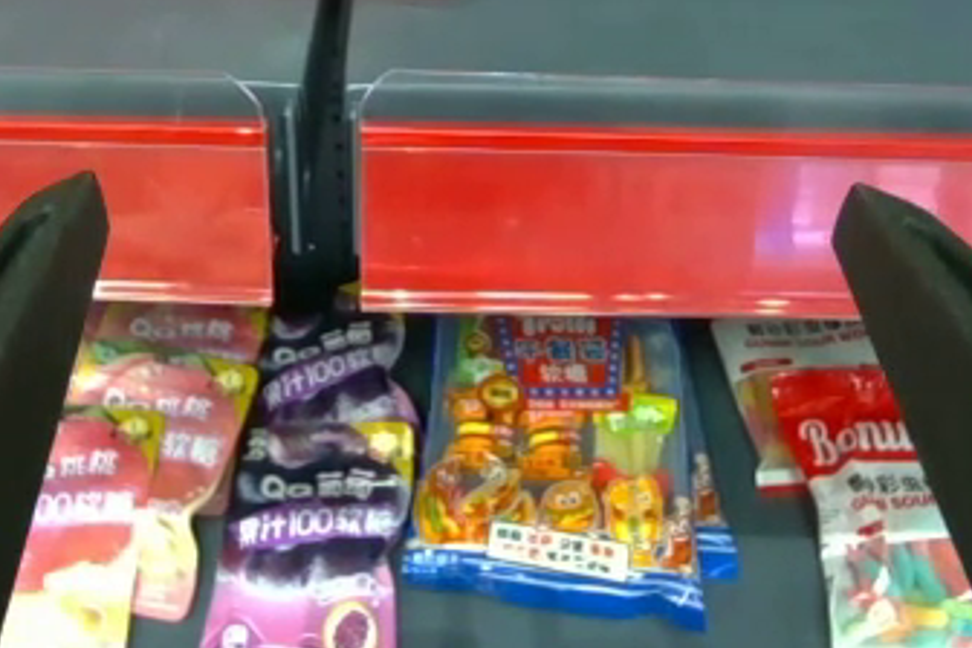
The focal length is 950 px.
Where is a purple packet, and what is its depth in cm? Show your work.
Position in the image: (302, 603)
Endpoints: (222, 550), (387, 563)
Apparent size = √((387 - 222)² + (563 - 550)²) = 166 px
Physical size ≈ 10.0 cm
Distance = focal length · physical size / apparent size = 950 · 10.0 / 166 = 57.2 cm
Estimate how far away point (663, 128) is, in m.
0.215
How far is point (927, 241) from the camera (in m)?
0.112
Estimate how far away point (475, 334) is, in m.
0.646
